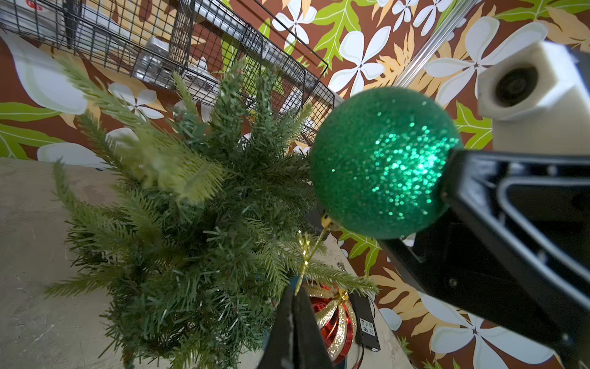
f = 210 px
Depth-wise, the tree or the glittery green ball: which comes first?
the glittery green ball
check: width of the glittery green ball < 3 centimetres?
no
